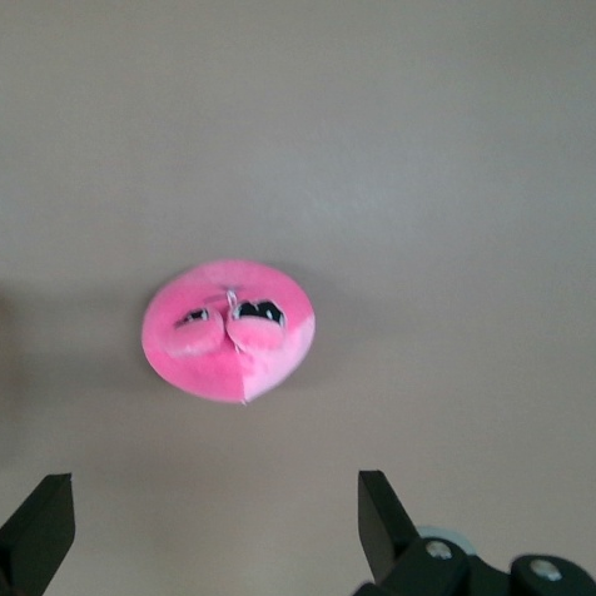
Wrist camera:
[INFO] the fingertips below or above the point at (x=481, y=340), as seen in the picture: below
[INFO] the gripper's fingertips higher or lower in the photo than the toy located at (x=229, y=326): lower
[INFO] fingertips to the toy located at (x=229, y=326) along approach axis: 27.5 centimetres
